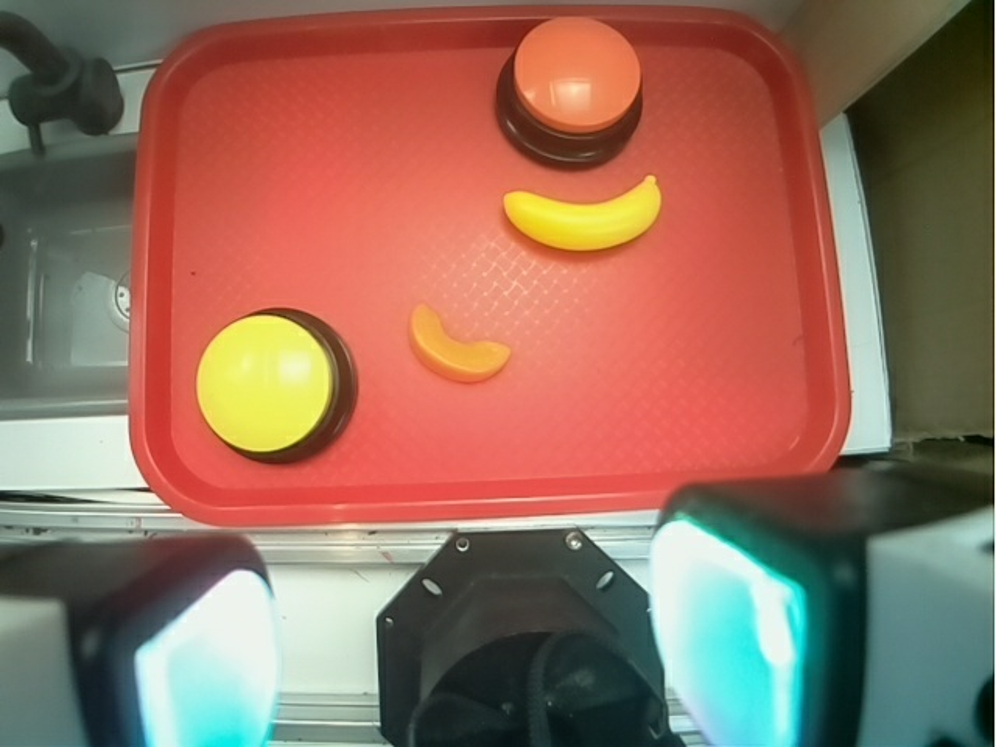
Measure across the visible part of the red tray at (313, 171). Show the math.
Real size ~ 40.1 cm
Edges: (132, 276), (832, 250)
Size in pixels = sqrt((832 - 132)**2 + (276 - 250)**2) = 700 px
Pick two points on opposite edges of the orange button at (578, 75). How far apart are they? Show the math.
Real size ~ 7.1 cm
Edges: (512, 75), (640, 75)
Size in pixels = 640 - 512 = 128 px
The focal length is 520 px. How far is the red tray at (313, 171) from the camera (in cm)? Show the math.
Depth = focal length * real size / size in pixels = 520 * 40.1 / 700 = 29.8 cm
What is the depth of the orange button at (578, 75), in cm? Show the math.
Depth = focal length * real size / size in pixels = 520 * 7.1 / 128 = 28.8 cm
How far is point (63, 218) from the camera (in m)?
0.312
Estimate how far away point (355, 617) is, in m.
0.289
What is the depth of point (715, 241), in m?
0.298
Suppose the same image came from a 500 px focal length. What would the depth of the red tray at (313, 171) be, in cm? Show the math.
Depth = focal length * real size / size in pixels = 500 * 40.1 / 700 = 28.6 cm
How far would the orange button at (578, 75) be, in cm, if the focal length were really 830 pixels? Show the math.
Depth = focal length * real size / size in pixels = 830 * 7.1 / 128 = 46.0 cm
